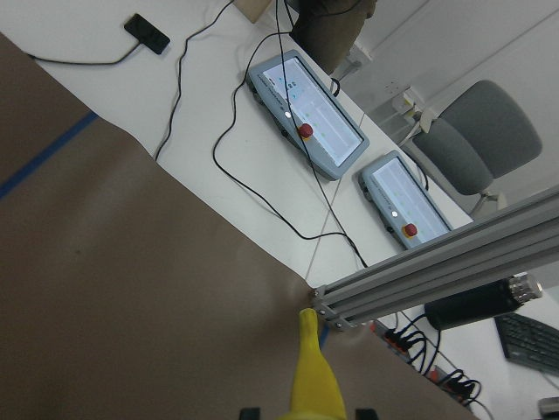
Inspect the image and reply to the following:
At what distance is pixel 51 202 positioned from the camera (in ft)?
1.38

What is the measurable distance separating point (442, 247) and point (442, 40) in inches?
79.98

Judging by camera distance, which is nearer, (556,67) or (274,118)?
(274,118)

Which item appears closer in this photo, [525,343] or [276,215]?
[276,215]

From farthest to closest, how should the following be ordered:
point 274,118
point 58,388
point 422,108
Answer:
point 422,108, point 274,118, point 58,388

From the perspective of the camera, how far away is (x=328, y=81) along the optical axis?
1069 mm

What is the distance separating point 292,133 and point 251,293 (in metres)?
0.43

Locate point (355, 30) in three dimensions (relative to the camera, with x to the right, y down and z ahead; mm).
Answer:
(228, -541, 1210)

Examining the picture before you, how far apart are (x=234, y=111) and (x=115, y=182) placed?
0.39 metres

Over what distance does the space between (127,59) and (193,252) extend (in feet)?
1.34

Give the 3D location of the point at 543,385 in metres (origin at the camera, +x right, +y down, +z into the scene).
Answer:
(0.702, 0.461, 1.070)

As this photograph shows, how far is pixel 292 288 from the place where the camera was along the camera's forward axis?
56.2 cm

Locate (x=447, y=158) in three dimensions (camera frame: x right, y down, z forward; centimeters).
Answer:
(78.4, -24.7, 189.2)

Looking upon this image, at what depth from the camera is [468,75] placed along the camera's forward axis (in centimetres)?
216.3

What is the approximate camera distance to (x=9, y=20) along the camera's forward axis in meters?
0.59

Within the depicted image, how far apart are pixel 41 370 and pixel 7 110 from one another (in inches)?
10.62

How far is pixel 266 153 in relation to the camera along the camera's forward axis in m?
0.82

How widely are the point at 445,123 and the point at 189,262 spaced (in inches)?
66.16

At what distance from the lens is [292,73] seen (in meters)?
0.94

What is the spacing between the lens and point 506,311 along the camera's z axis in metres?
0.80

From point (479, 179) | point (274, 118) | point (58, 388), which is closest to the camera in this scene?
point (58, 388)

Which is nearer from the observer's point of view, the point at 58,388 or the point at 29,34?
the point at 58,388

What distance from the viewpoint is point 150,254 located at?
461 mm
